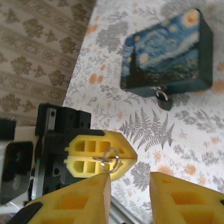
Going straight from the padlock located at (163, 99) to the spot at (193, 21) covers 14.9 cm.
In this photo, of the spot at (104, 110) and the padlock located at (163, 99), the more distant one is the spot at (104, 110).
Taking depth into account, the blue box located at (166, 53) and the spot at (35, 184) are 28.5 cm apart.
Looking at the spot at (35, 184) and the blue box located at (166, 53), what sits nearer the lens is the spot at (35, 184).
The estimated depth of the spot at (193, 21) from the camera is 29.5 cm.
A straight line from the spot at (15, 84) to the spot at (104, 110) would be 37.4 cm long.
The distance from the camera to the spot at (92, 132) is 17.3 cm.
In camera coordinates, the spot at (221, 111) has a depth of 30.4 cm.
